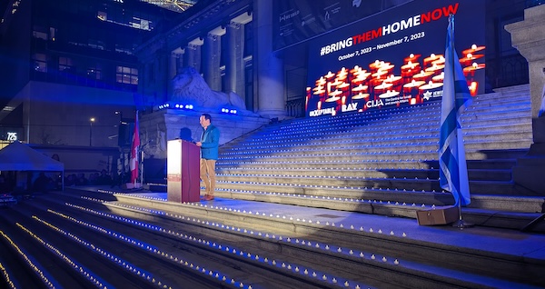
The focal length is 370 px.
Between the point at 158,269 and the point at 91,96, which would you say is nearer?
the point at 158,269

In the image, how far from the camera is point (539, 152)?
4.90 meters

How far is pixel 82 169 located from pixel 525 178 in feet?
85.1

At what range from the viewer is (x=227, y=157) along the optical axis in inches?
527

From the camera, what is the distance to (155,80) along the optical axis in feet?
110

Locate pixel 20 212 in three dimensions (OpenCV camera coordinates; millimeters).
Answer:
(-7838, 2104, 11500)

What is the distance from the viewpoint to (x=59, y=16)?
37.0m

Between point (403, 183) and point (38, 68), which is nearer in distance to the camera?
point (403, 183)

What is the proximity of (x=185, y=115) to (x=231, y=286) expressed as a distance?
1140 centimetres

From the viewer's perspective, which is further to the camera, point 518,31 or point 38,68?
point 38,68

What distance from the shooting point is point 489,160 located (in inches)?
239

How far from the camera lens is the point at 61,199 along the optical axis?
1227cm

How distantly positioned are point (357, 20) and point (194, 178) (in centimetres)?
1225

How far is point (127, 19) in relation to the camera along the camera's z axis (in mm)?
42750

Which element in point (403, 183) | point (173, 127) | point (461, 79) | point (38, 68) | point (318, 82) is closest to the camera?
point (461, 79)

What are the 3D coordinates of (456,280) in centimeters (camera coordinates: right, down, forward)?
(144, 106, 289)

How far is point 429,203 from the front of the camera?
543 cm

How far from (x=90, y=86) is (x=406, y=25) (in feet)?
105

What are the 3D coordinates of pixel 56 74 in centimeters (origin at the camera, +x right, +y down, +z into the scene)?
(-2071, -676, 3550)

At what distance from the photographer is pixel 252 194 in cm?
785

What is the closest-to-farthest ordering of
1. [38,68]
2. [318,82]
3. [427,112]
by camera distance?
1. [427,112]
2. [318,82]
3. [38,68]

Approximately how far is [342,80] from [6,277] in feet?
48.5

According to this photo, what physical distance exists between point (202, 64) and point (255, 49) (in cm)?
748
